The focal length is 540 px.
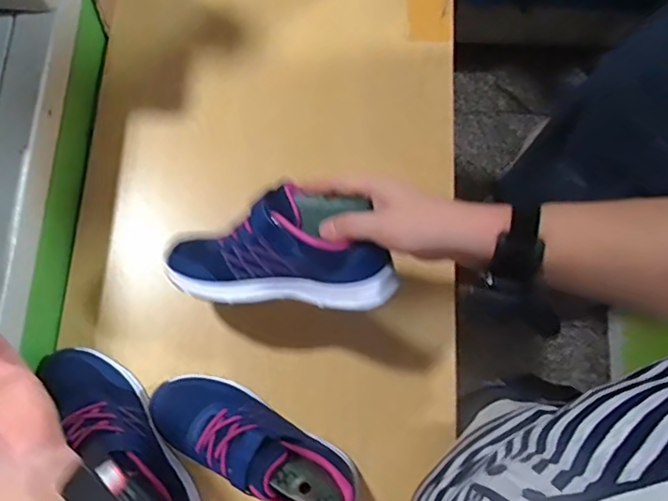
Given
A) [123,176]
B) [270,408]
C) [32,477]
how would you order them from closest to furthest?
[32,477], [270,408], [123,176]

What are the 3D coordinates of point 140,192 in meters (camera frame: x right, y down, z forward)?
(-0.249, -0.074, 0.680)

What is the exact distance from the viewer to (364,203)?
49.7cm

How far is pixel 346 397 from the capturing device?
0.635 meters

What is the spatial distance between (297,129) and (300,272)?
0.286m

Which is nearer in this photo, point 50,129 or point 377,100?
point 50,129

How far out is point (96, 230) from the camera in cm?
66.1

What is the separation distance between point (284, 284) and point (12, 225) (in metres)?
0.291

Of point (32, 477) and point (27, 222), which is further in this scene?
point (27, 222)

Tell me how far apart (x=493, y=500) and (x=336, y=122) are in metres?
0.544

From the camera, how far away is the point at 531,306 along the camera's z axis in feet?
1.537

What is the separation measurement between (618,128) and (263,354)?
0.492 metres

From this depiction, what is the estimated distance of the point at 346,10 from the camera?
0.727 m

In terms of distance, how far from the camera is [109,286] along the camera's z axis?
644mm

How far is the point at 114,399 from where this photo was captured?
1.863 feet

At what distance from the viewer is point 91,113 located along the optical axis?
69.4cm

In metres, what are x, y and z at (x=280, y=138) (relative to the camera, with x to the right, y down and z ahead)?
(-0.073, -0.151, 0.727)

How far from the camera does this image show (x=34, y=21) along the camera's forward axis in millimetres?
586

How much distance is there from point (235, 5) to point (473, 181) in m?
1.018

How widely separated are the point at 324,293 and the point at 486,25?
127.0cm

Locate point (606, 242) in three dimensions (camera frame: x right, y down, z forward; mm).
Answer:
(209, -6, 436)

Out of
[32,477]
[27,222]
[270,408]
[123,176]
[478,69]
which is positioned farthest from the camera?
[478,69]
